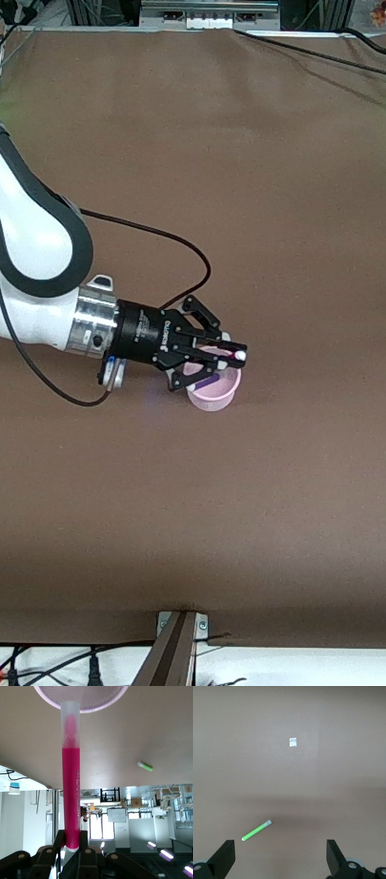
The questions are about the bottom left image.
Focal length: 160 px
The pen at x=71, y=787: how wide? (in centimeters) 1.4
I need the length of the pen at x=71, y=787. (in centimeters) 13.0
